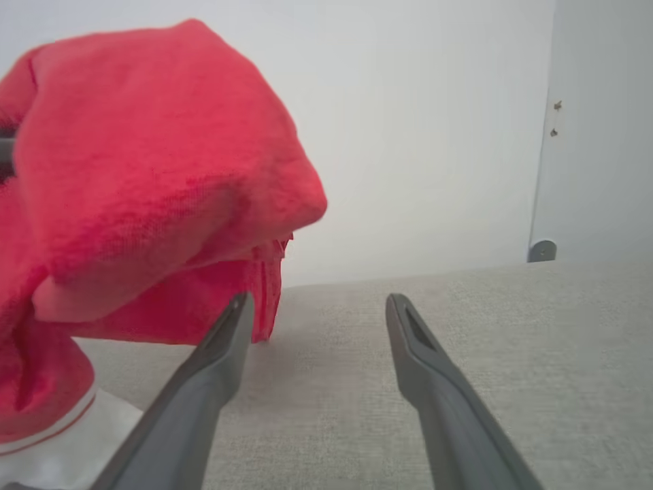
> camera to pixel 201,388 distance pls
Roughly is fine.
approximately 7 centimetres
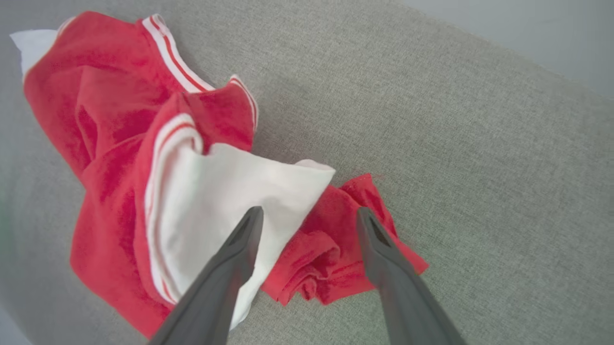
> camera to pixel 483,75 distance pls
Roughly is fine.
approximately 15 centimetres
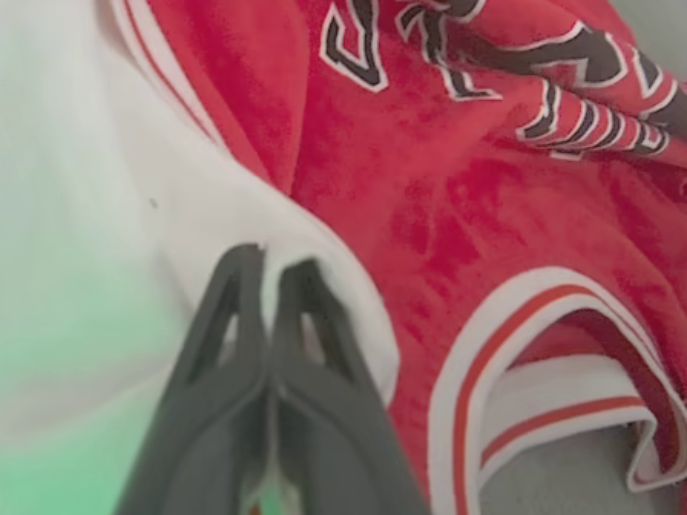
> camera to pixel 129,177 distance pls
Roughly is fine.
approximately 13 centimetres
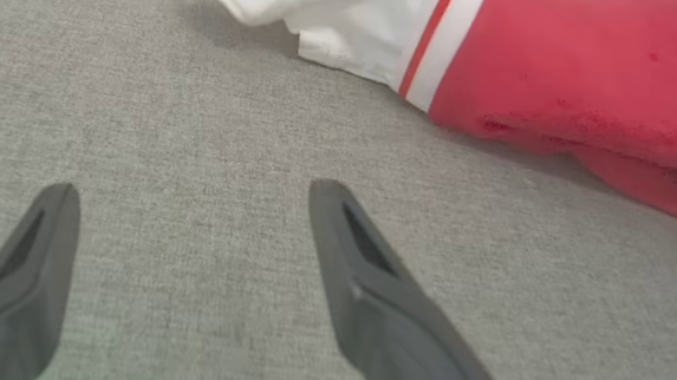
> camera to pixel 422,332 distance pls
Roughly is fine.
approximately 8 centimetres
